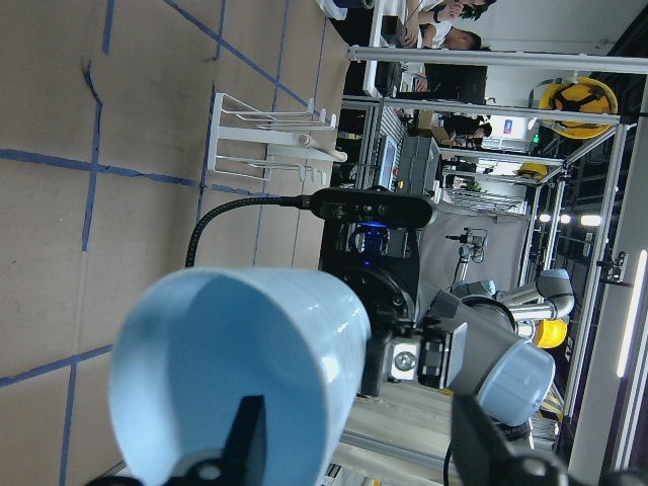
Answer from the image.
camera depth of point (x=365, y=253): 0.322 meters
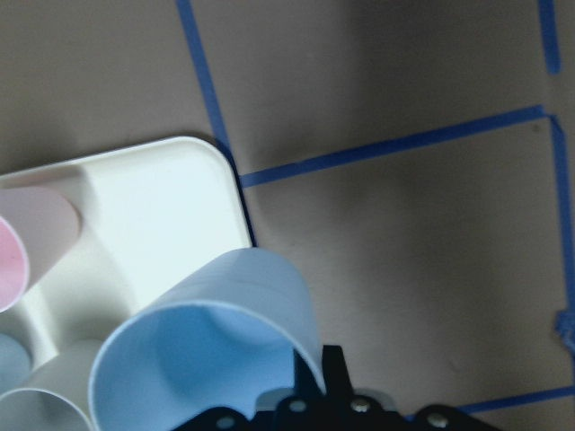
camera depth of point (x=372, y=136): 0.305 meters
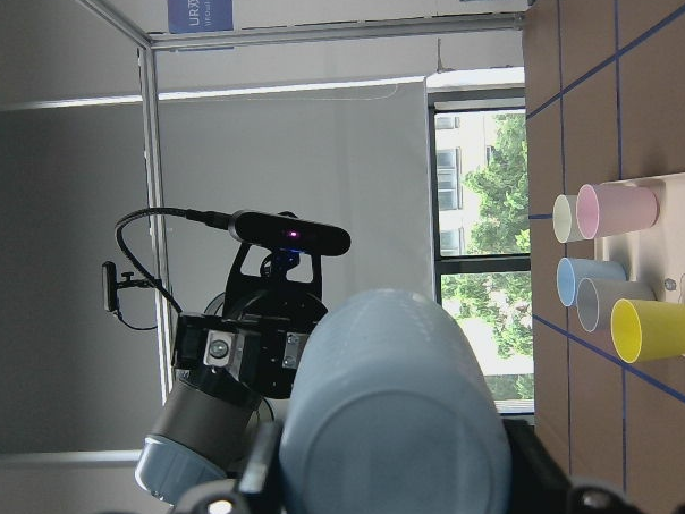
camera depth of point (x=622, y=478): 0.844 meters
